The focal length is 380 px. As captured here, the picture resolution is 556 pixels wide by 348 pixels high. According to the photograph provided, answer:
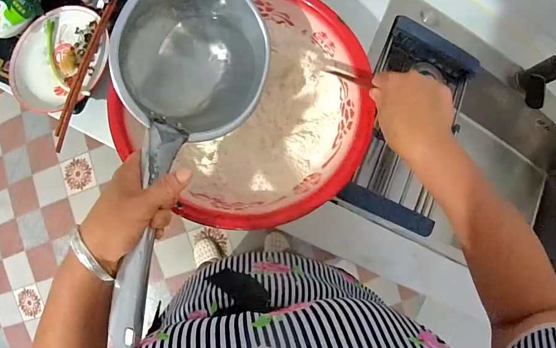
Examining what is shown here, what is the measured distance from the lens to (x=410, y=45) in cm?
69.8

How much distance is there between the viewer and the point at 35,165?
51.95 inches

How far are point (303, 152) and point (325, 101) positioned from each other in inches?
3.55

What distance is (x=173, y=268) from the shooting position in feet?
4.209

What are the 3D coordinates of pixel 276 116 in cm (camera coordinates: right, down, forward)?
(-0.2, -8.8, 56.9)

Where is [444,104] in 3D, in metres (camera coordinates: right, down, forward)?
(0.174, -0.073, 0.360)

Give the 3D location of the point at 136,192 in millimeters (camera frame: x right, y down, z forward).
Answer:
(-122, 16, 307)

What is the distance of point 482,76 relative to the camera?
2.217ft

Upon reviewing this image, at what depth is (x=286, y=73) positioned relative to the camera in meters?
0.565

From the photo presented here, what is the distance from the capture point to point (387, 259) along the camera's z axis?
596 millimetres

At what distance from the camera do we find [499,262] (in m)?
0.305

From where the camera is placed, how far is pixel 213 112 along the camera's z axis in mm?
472

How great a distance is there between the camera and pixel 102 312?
0.972 feet
